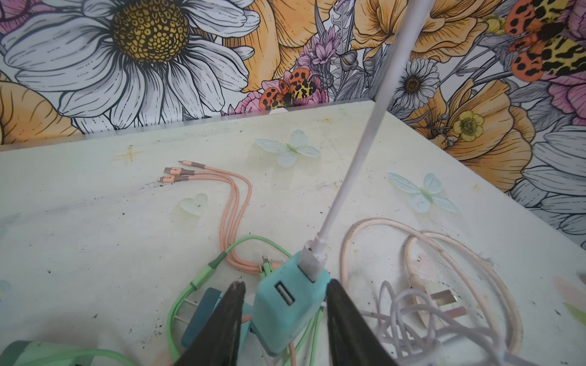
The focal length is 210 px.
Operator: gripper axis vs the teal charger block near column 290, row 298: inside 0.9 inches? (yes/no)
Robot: yes
